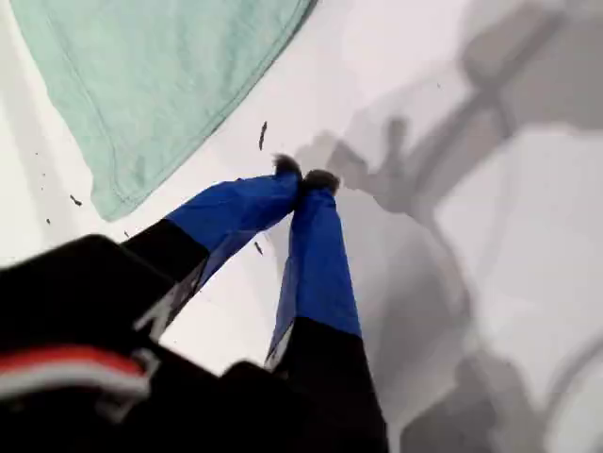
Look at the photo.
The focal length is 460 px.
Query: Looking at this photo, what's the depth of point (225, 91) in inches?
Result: 8.2
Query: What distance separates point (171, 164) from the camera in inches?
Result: 9.3
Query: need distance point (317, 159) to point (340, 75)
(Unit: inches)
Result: 1.3
